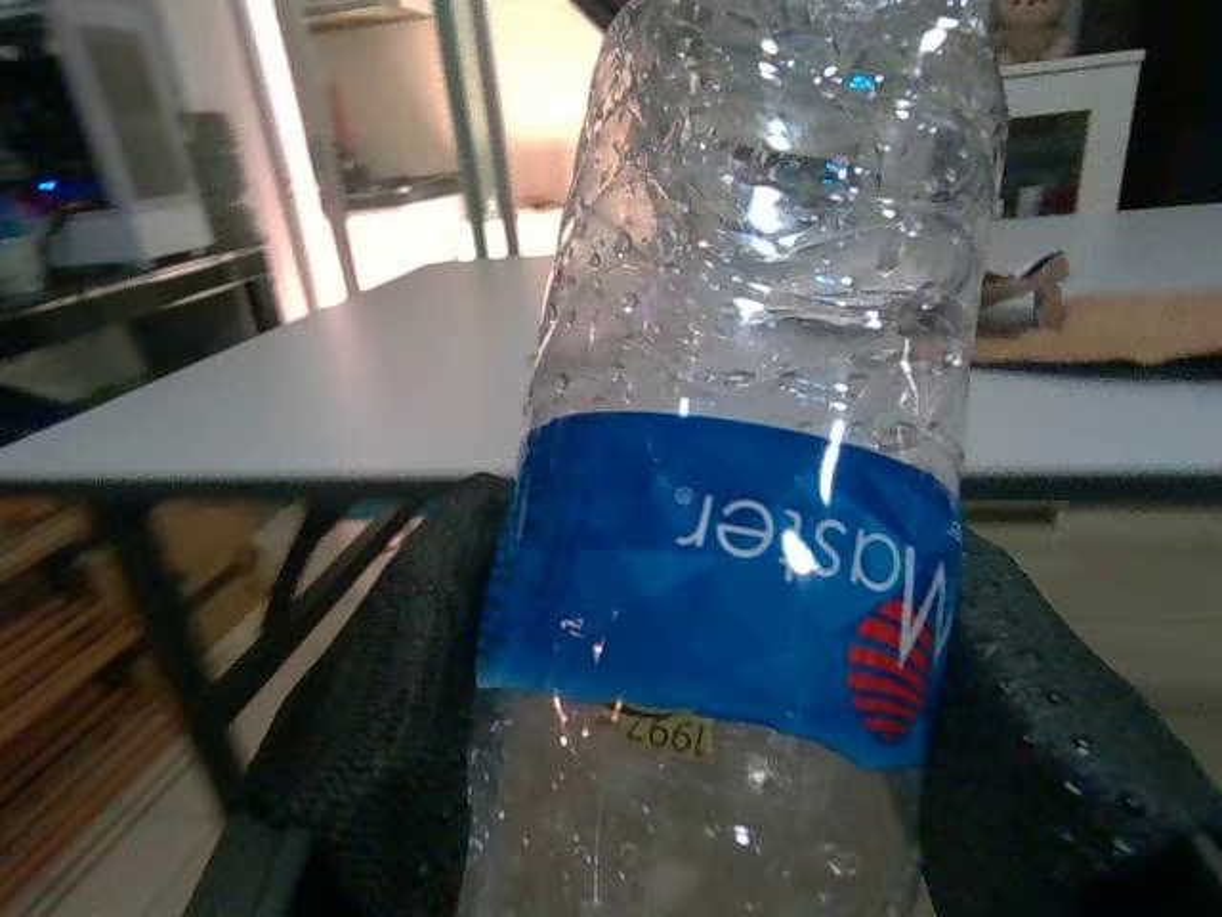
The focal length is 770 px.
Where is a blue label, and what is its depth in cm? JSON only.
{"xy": [701, 564], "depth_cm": 6.4}
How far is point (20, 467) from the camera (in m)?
0.440
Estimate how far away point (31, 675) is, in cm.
94.7
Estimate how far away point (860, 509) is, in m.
0.066
